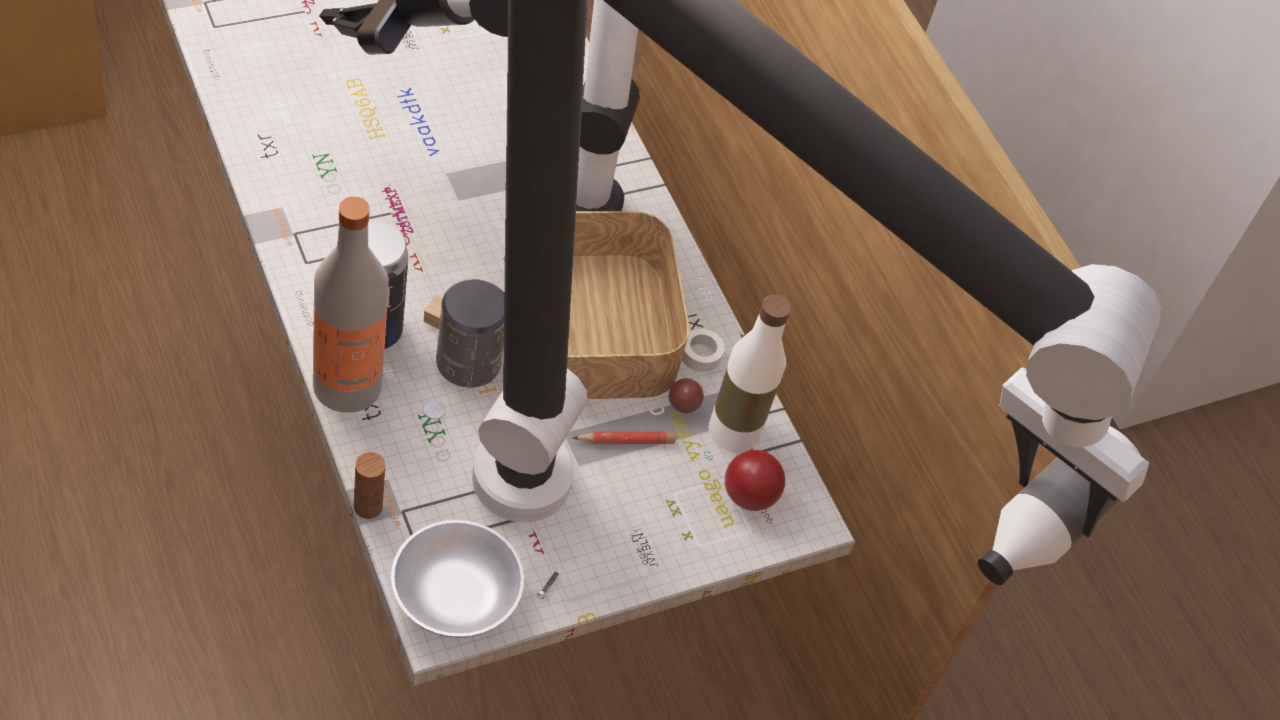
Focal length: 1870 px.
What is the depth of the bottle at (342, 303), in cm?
189.6
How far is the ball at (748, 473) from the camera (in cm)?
202.3
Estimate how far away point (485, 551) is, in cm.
196.0
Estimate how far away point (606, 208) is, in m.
2.238
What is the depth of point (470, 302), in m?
2.029
